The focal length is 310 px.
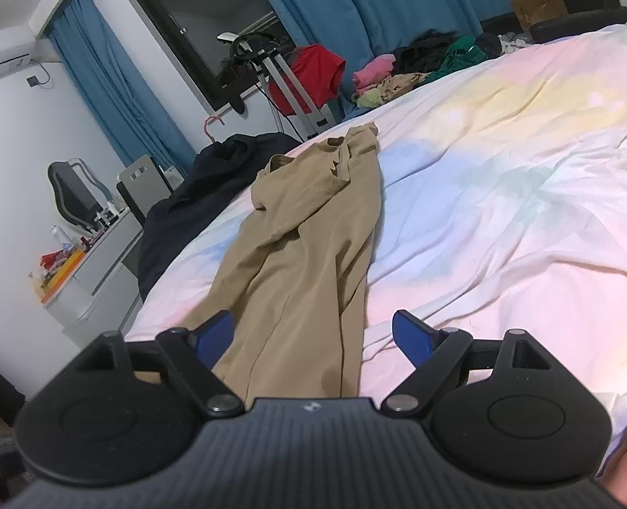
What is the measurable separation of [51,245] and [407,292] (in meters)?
1.703

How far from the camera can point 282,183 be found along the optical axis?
0.509m

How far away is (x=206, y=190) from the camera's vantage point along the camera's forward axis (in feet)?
2.236

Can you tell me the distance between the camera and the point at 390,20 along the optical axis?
1.191 meters

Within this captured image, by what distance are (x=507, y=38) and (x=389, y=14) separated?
24.49 inches

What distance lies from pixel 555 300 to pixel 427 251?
0.140 meters

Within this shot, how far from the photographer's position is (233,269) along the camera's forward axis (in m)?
0.409

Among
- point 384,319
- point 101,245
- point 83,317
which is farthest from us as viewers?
point 101,245

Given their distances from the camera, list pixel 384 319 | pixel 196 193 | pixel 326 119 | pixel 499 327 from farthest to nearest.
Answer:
pixel 326 119
pixel 196 193
pixel 384 319
pixel 499 327

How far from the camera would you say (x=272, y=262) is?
39.0 centimetres

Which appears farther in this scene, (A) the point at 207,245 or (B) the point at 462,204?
(A) the point at 207,245

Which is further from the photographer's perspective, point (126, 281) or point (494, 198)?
point (126, 281)

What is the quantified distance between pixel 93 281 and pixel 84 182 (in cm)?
85.6

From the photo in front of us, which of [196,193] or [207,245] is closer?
[207,245]

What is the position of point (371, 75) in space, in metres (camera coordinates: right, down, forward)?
(0.275, -0.849, 1.251)

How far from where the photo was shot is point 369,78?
1.254m

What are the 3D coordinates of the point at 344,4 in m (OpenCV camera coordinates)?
(0.155, -1.259, 1.153)

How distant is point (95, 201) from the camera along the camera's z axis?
1540 mm

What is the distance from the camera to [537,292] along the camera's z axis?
0.186 meters

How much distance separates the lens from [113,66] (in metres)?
1.407

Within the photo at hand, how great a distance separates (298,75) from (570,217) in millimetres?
1281

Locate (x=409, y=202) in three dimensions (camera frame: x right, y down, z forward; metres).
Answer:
(0.118, -0.064, 0.361)

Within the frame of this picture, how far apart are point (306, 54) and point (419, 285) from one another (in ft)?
4.091
